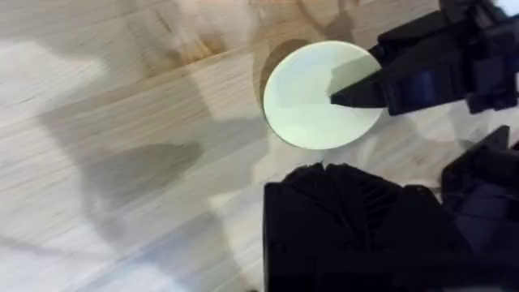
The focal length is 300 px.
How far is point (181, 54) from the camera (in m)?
0.24
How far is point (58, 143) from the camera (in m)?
0.22
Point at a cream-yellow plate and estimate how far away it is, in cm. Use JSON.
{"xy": [318, 125], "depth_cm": 31.0}
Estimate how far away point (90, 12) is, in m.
0.20
